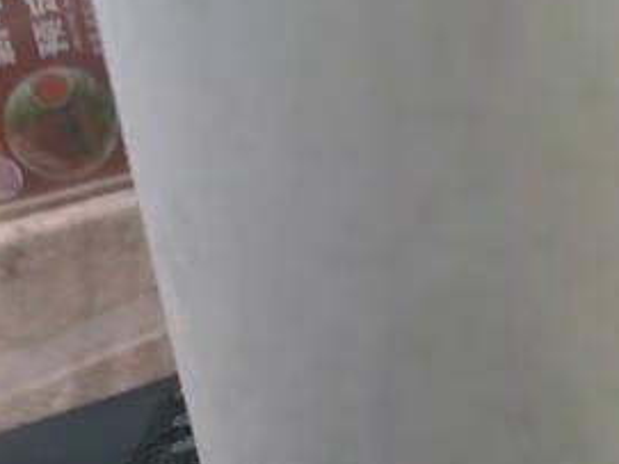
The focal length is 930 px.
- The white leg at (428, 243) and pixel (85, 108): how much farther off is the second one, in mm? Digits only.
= 612
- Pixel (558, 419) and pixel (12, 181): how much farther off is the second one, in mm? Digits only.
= 609
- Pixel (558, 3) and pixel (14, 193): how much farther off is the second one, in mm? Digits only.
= 611
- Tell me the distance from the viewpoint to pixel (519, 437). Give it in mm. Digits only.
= 51
